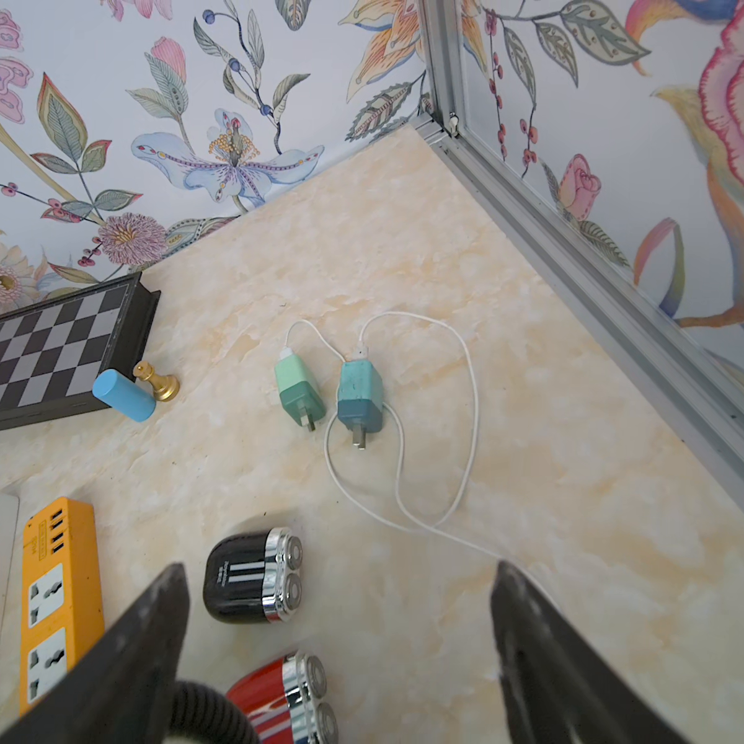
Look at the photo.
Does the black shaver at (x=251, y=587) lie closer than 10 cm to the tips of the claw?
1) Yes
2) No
2
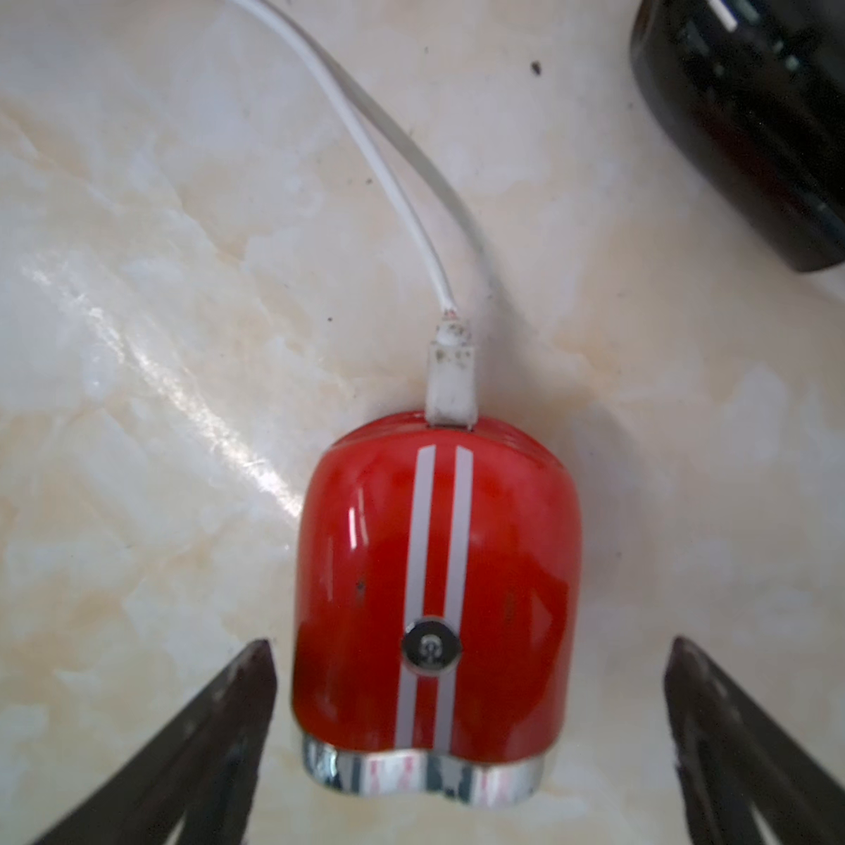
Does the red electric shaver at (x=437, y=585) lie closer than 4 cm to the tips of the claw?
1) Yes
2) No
1
